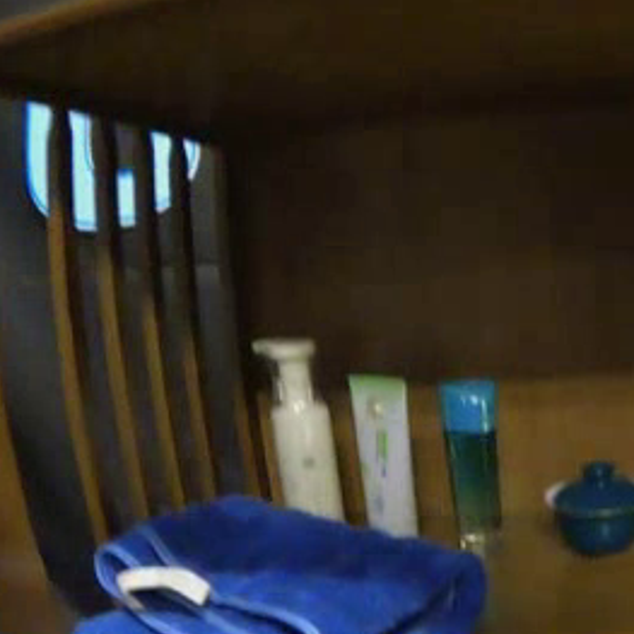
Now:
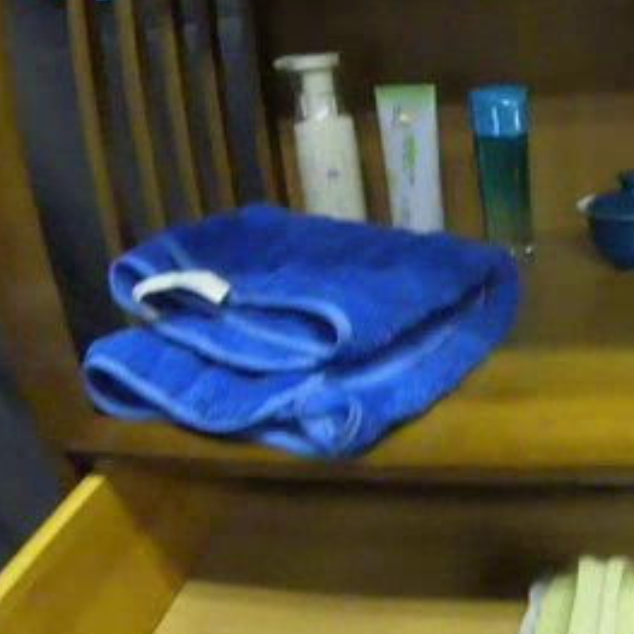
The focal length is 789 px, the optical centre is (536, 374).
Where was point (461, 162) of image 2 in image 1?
[432, 448]
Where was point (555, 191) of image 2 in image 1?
[524, 478]
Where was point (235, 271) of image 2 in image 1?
[214, 570]
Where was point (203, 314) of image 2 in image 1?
[186, 611]
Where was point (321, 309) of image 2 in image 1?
[296, 622]
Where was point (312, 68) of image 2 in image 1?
[288, 357]
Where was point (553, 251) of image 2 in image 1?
[522, 537]
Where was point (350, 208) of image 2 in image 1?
[326, 499]
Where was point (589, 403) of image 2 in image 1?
out of view
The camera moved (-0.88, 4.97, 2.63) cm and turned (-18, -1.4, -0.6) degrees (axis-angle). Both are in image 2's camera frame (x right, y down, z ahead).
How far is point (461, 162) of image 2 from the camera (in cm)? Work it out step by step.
Same point in image 1: (432, 448)
Lens distortion: too large to triangulate
Estimated depth ≈ 60.5 cm
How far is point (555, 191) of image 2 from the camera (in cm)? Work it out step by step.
Same point in image 1: (524, 478)
Lens distortion: too large to triangulate
Estimated depth ≈ 61.6 cm
